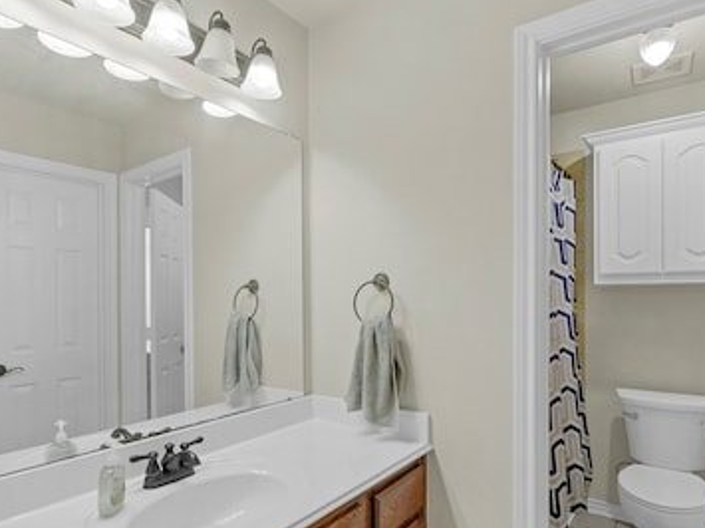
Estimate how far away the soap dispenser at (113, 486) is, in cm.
111.7
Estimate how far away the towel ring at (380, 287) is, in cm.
174.2
